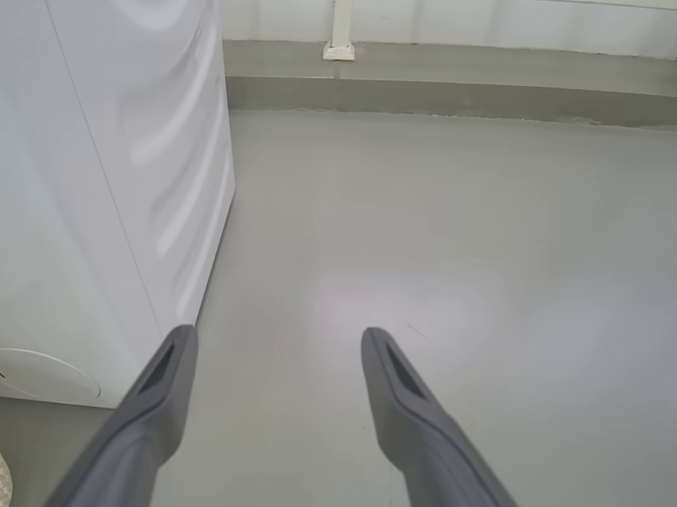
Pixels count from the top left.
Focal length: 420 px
Operator: How far away does the spot at (364, 480) sit from the point where this was shot?
a: 9.2 inches b: 5.7 inches c: 3.5 inches d: 14.9 inches
Robot: d: 14.9 inches
Operator: Depth comparison between the round cover at pixel (40, 375) and the spot at (252, 305): which is farther?
a: the round cover at pixel (40, 375) b: the spot at (252, 305)
Robot: b: the spot at (252, 305)
Operator: what is distance of the spot at (445, 123) to the camera
a: 63.9 inches b: 10.9 inches c: 19.6 inches d: 35.4 inches
Robot: d: 35.4 inches
